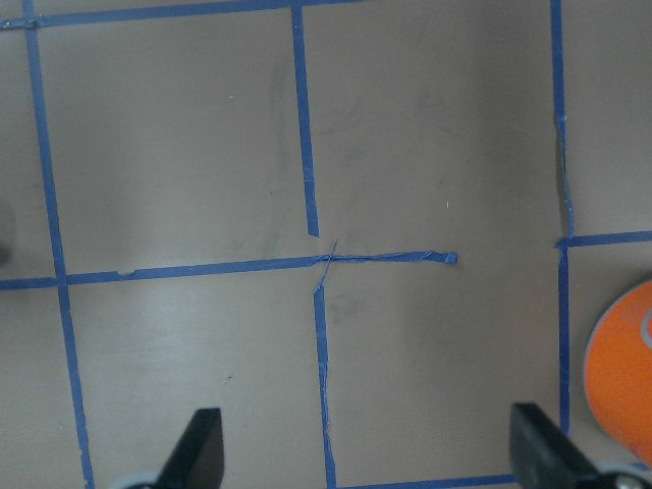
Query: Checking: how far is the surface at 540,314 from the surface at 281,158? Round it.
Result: 29 cm
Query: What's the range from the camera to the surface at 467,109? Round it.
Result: 44 cm
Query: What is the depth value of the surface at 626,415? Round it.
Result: 39 cm
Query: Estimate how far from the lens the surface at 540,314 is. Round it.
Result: 46 cm
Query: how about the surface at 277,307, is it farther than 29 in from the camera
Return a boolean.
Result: False
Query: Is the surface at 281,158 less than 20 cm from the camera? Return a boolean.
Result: False
